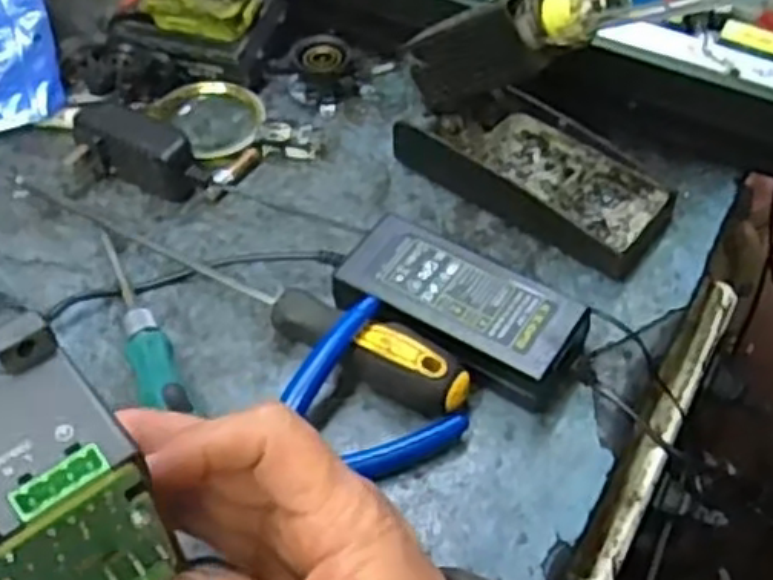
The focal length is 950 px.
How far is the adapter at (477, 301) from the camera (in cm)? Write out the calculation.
Opposite edges: (351, 250), (572, 364)
True size ≈ 13.1 cm
Apparent size = sqrt((572 - 351)^2 + (364 - 250)^2) = 249 px
Depth = focal length * true size / apparent size = 950 * 13.1 / 249 = 50.0 cm
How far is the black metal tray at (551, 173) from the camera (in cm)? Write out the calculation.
Opposite edges: (399, 121), (645, 255)
True size ≈ 16.9 cm
Apparent size = sqrt((645 - 399)^2 + (255 - 121)^2) = 280 px
Depth = focal length * true size / apparent size = 950 * 16.9 / 280 = 57.3 cm
